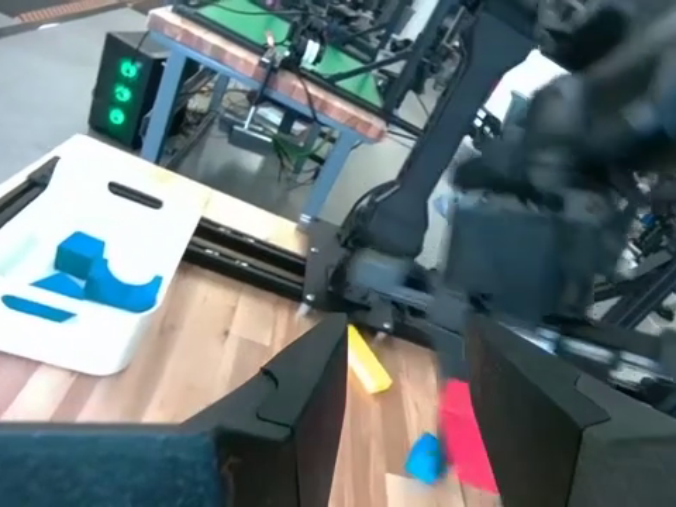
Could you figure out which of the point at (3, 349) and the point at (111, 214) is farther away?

the point at (111, 214)

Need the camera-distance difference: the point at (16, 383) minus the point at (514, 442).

27.9 cm

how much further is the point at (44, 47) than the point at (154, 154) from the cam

103.2 cm

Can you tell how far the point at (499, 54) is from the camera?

45.9 cm

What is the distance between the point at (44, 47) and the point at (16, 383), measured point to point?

296.3 cm

